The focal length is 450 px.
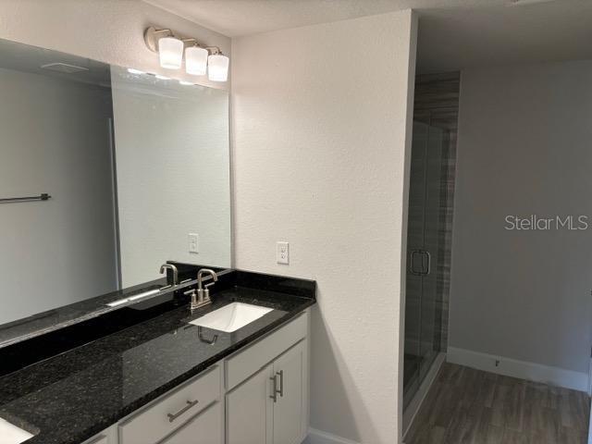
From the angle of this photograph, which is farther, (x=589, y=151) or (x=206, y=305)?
(x=589, y=151)

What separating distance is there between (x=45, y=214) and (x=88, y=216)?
0.62ft

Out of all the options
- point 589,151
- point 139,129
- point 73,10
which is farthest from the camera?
point 589,151

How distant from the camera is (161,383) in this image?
5.00 ft

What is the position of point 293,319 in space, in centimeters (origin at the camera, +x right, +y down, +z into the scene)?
(-1, 50, 232)

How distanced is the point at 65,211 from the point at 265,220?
1060 mm

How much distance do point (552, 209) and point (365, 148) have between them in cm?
183

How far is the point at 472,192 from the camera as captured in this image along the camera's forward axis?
353cm

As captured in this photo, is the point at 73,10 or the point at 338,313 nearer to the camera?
the point at 73,10

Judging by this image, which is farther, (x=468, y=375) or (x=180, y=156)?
(x=468, y=375)

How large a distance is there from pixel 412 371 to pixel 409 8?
2.14 meters

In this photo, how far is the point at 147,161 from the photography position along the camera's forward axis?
7.48ft

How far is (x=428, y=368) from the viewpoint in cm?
342

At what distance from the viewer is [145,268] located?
227 centimetres

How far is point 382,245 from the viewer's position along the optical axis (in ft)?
7.48

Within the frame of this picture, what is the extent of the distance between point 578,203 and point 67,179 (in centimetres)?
321

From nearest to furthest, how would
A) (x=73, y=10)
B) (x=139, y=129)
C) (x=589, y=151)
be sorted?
(x=73, y=10)
(x=139, y=129)
(x=589, y=151)

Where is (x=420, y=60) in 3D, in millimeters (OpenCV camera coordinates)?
(865, -1122, 3158)

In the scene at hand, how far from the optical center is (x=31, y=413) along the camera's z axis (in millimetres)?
1344

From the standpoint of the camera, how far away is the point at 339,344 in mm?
2461

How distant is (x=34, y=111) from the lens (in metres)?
1.71

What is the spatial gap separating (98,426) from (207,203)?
1490 millimetres

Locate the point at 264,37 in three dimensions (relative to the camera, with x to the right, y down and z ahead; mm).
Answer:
(-173, -1002, 2467)
